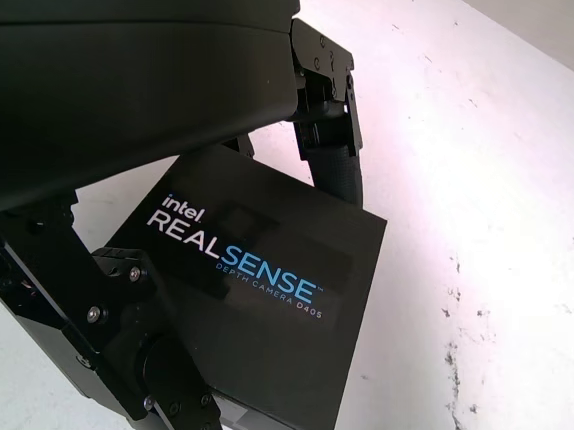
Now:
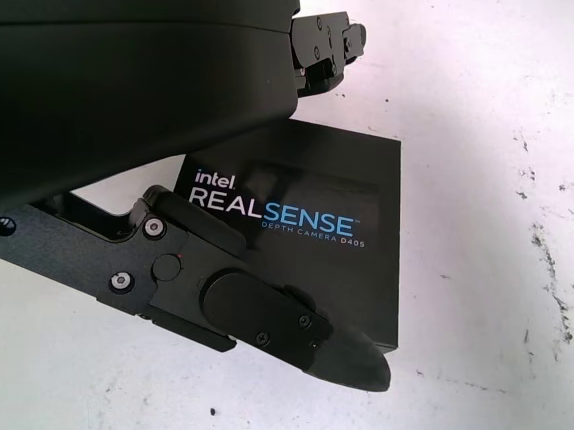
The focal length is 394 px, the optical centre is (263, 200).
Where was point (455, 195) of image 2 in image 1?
[390, 299]
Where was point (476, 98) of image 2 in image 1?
[427, 212]
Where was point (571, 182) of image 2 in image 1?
[488, 310]
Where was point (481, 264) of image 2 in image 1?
[398, 371]
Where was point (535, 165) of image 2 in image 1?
[462, 287]
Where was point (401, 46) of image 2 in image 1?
[375, 146]
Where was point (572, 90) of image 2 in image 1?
[504, 226]
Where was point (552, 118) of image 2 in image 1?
[484, 247]
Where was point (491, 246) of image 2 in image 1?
[410, 356]
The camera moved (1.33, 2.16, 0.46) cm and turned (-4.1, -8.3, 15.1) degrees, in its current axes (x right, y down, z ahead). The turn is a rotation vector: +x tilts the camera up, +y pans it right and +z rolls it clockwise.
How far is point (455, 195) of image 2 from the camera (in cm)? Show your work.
In image 1: (390, 299)
Lens distortion: small
Without the rotation = (390, 299) rotated by (4.1, 8.3, -15.1) degrees = (473, 229)
Shift in y = 229 - 195 = 34 px
Pixels from centre = 229 - 200 = 29 px
Depth = (focal length * move down - pixels from centre * move ahead) / shift = (394 * 2.16 - 29 * 0.46) / 34 = (851.04 - 13.34) / 34 = 837.7 / 34 = 24.6 cm
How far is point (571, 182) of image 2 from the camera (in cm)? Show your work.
In image 1: (488, 310)
Lens distortion: small
Without the rotation = (488, 310) rotated by (4.1, 8.3, -15.1) degrees = (587, 215)
Shift in y = 215 - 182 = 33 px
Pixels from centre = 215 - 200 = 15 px
Depth = (focal length * move down - pixels from centre * move ahead) / shift = (394 * 2.16 - 15 * 0.46) / 33 = (851.04 - 6.9) / 33 = 844.14 / 33 = 25.6 cm
